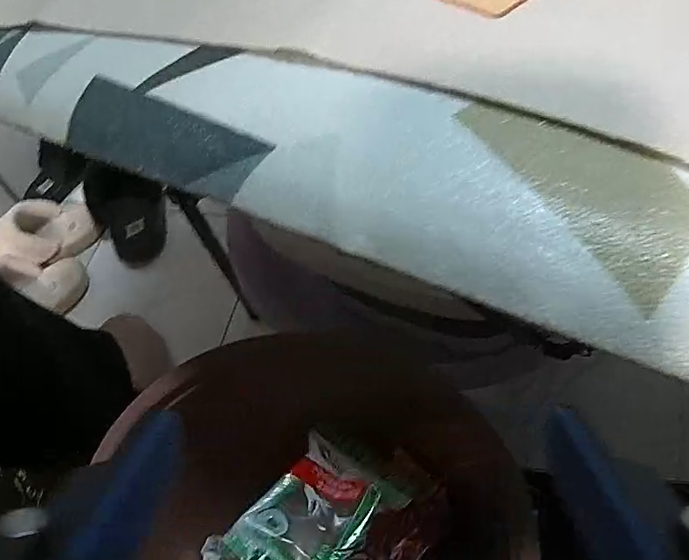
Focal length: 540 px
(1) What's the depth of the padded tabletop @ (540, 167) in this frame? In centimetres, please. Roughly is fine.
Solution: It's about 15 centimetres away.
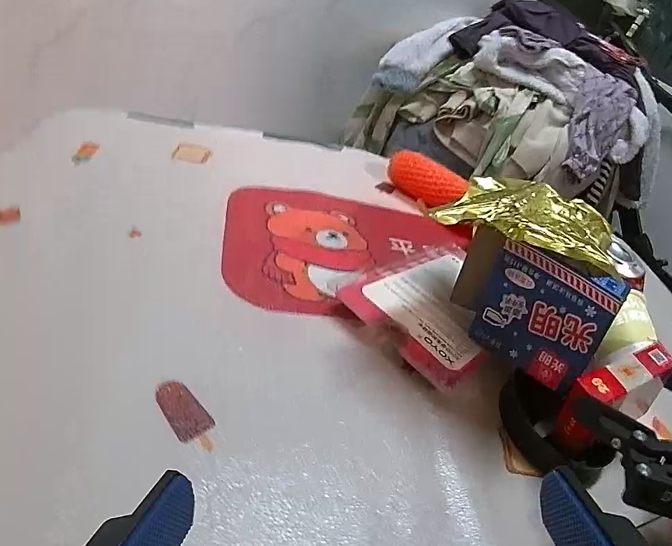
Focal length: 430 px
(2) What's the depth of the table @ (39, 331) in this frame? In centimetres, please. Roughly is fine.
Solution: It's about 20 centimetres away.
